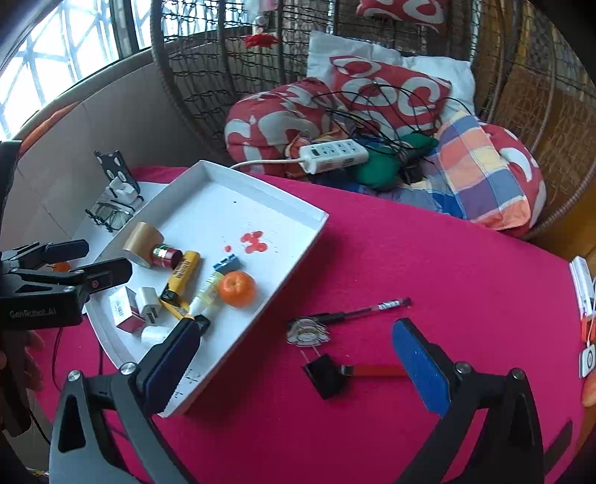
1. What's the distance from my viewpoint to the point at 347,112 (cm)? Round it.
approximately 54 cm
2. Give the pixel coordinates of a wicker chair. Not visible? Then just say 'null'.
224,67
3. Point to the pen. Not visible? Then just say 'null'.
358,311
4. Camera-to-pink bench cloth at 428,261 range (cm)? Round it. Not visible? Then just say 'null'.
approximately 28 cm
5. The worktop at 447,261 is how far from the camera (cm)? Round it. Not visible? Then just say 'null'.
approximately 28 cm
